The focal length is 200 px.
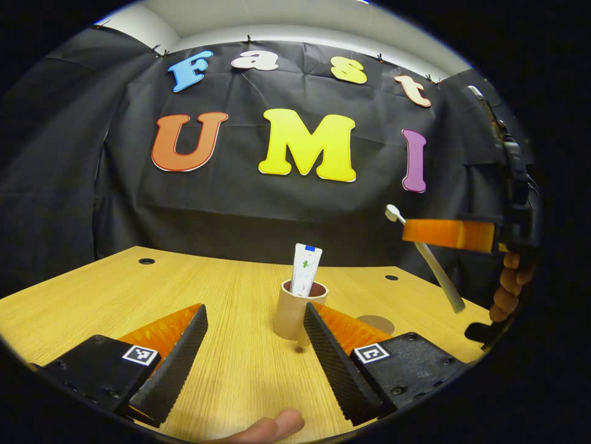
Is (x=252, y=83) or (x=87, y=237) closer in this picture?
(x=87, y=237)

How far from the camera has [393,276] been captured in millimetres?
594

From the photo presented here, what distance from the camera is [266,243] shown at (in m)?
0.620

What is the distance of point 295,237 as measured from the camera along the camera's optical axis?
2.072ft

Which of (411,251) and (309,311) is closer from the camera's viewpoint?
(309,311)

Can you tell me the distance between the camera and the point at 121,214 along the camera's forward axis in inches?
20.25

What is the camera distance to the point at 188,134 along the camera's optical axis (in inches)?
22.39

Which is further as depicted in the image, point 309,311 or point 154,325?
point 309,311

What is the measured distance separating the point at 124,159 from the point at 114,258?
0.430 m

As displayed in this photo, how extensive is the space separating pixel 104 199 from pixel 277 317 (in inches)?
30.37

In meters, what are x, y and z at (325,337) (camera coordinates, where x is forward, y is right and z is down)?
(0.096, 0.022, 0.076)

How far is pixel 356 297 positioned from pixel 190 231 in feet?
1.781

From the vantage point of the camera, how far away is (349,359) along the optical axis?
71mm

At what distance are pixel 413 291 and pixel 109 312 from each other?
0.703 metres

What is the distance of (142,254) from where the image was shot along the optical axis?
0.465m

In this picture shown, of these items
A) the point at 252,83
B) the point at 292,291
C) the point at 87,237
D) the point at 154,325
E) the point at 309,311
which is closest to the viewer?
the point at 154,325

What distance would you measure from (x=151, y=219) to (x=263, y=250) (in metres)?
0.412

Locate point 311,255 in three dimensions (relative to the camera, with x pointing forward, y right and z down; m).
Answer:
(0.284, 0.025, 0.055)

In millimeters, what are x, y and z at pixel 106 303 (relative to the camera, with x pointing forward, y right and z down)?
(188, -311, 161)

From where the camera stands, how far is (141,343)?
6.0 centimetres

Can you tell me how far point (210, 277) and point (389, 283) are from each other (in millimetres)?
512

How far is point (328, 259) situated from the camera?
2.157 feet

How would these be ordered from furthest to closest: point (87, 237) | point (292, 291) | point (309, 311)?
point (87, 237)
point (292, 291)
point (309, 311)
